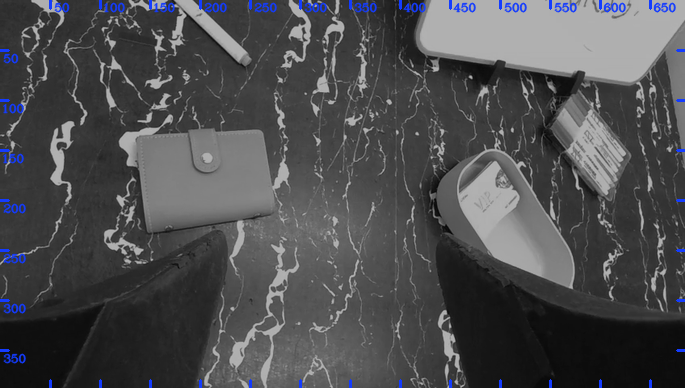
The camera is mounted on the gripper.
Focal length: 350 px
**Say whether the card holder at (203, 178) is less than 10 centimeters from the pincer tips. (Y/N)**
N

